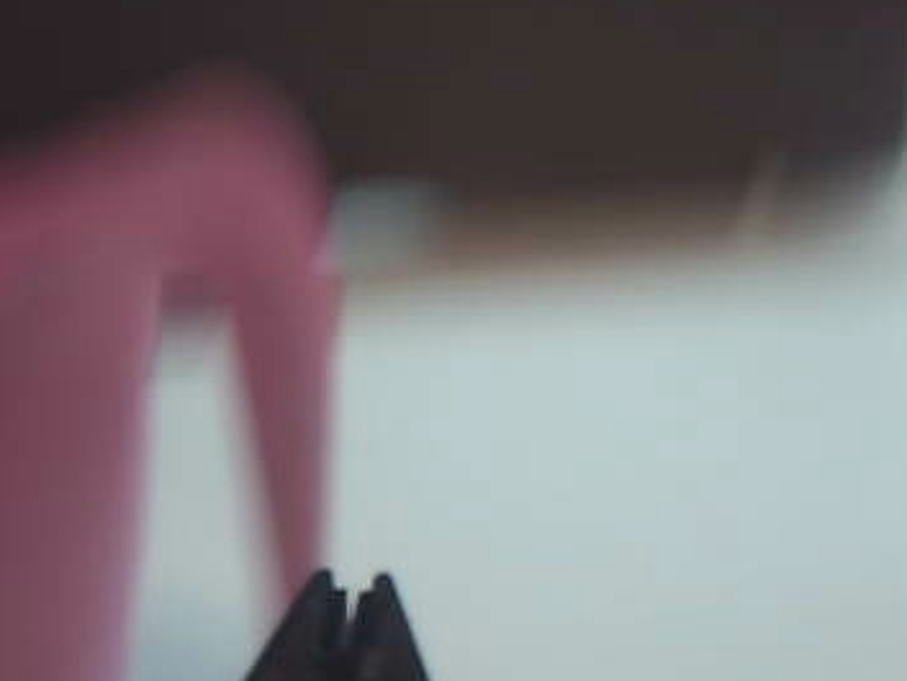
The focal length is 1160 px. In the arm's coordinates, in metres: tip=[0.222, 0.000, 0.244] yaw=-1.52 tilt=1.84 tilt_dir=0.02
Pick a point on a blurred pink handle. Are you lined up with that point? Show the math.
Blurred pink handle: at (273, 330)
Spot straight below the gripper: below the picture
Gap right in the picture ≈ -0.056 m
Gap up in the picture ≈ 0.225 m
Picture right, in the arm's axes = (cos(yaw), sin(yaw)) = (cos(-1.52), sin(-1.52)) = (0.051, -0.999)
Picture up, in the arm's axes = (-sin(yaw), cos(yaw)) = (0.999, 0.051)
Move = gap right × picture right + gap up × picture up = -0.056 × (0.051, -0.999) + 0.225 × (0.999, 0.051) = (0.222, 0.067) m
New position = tip + move = (0.222, 0.000) + (0.222, 0.067) = (0.444, 0.067) m
Distance to move = √(0.222² + 0.067²) = 0.232 m
Lined up (within 0.02 m)? 0.232 ≥ 0.02, so no
